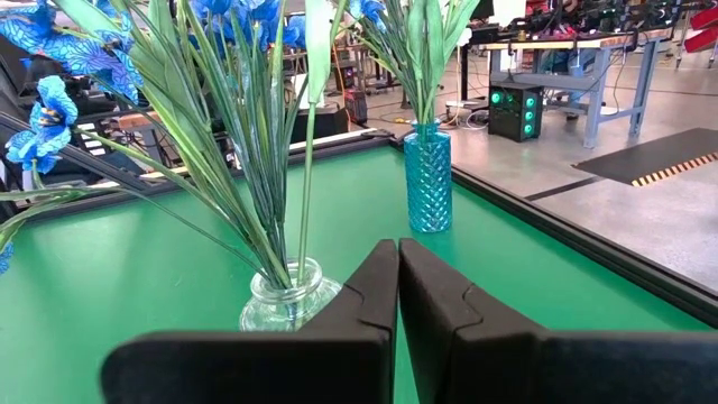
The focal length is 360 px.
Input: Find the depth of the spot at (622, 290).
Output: 32.3 cm
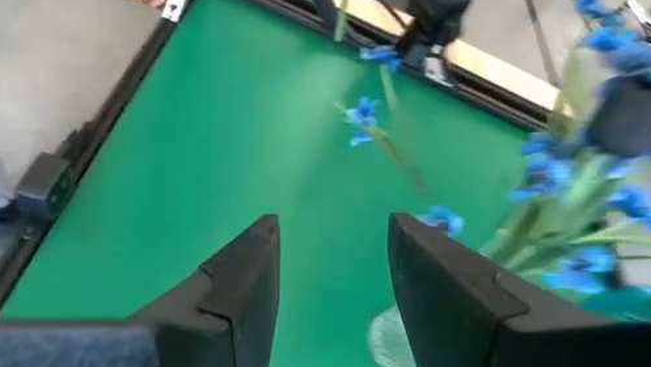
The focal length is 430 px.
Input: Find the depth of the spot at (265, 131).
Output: 54.7 cm
